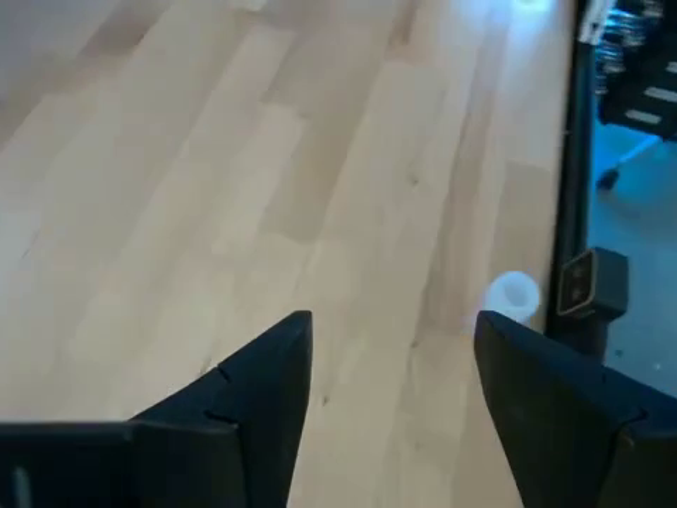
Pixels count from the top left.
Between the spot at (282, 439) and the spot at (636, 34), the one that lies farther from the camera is the spot at (636, 34).
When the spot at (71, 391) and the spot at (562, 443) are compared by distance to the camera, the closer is the spot at (562, 443).
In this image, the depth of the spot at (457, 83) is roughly 45.8 cm.
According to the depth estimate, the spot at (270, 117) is 42.6 cm from the camera.
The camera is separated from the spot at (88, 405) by 30.8 cm.
